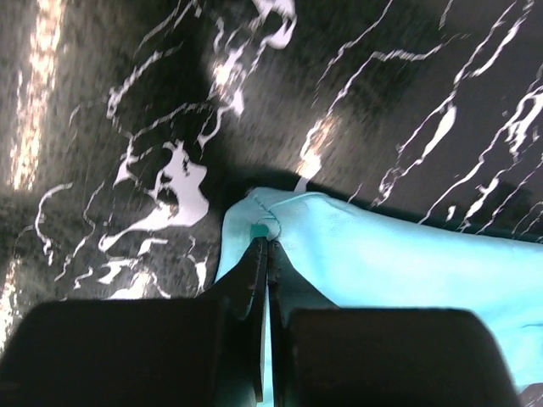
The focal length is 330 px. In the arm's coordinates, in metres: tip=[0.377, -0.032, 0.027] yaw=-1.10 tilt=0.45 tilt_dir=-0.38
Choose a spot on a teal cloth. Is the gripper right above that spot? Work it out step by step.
Teal cloth: at (366, 259)
Where the gripper would land: (257, 229)
Error right in the image ≈ 0.063 m
Error up in the image ≈ -0.032 m
Image right, in the arm's axes = (cos(yaw), sin(yaw)) = (cos(-1.10), sin(-1.10)) = (0.454, -0.891)
Image up, in the arm's axes = (-sin(yaw), cos(yaw)) = (0.891, 0.454)
Move = error right * image right + error up * image up = 0.063 * (0.454, -0.891) + (-0.032) * (0.891, 0.454) = (0.000, -0.071) m
Goal = tip + move = (0.377, -0.032) + (0.000, -0.071) = (0.377, -0.103) m
Length of the move = sqrt(0.000^2 + (-0.071)^2) = 0.071 m
Lined up (within 0.02 m)? 0.071 >= 0.02, so no
